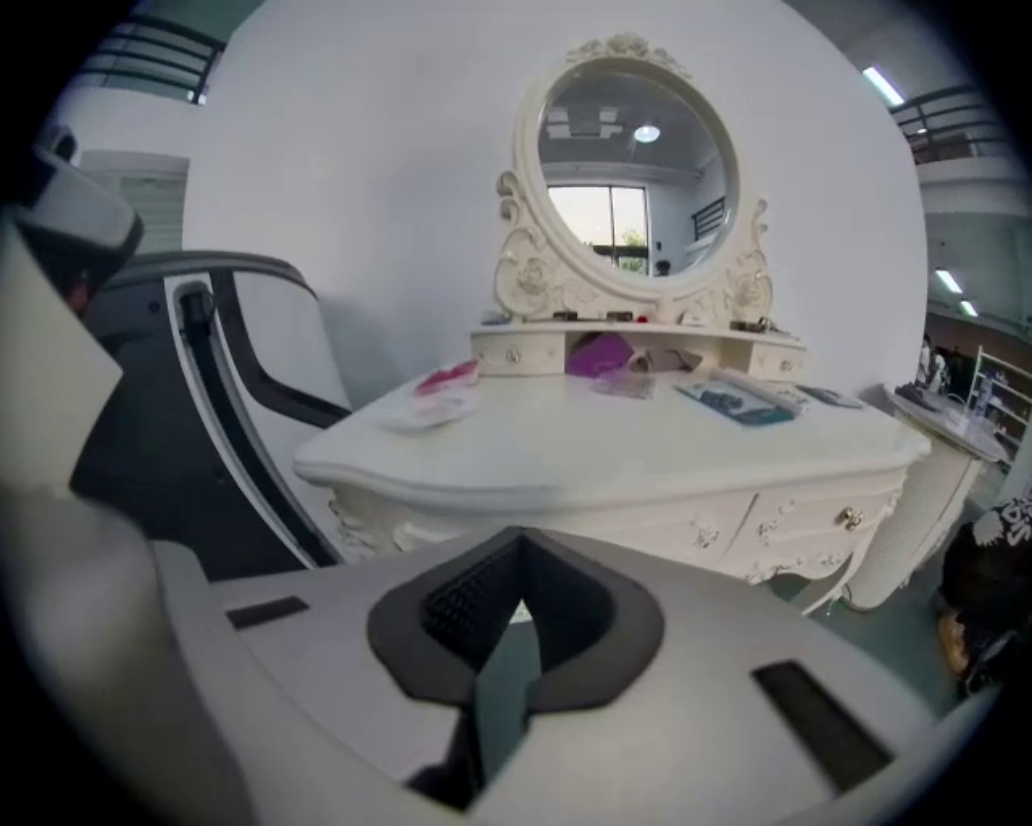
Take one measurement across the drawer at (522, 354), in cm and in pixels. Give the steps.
Physical span ≈ 16.3 cm
Opposite edges: (473, 354), (565, 354)
Span in pixels = 565 - 473 = 92 px
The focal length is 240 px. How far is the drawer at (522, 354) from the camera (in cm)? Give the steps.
Distance = focal length · physical span / span in pixels = 240 · 16.3 / 92 = 42.5 cm
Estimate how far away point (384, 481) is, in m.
0.17
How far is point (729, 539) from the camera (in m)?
0.18
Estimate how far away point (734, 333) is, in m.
0.35
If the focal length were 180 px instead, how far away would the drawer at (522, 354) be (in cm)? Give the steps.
Distance = focal length · physical span / span in pixels = 180 · 16.3 / 92 = 31.9 cm
